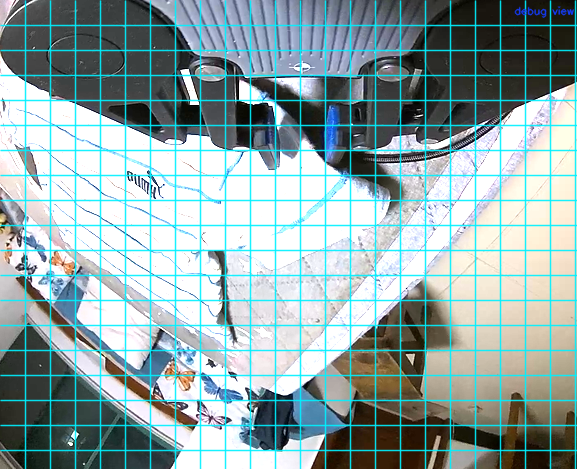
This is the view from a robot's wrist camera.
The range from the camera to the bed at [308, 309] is 30.6 centimeters.
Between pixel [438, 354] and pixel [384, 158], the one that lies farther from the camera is pixel [438, 354].
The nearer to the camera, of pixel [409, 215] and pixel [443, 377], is pixel [409, 215].
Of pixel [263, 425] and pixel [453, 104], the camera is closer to pixel [453, 104].
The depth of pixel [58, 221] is 49.3 centimeters.
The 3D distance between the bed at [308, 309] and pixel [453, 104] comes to 26.5 centimeters.
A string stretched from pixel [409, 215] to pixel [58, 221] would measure 61.7 centimeters.
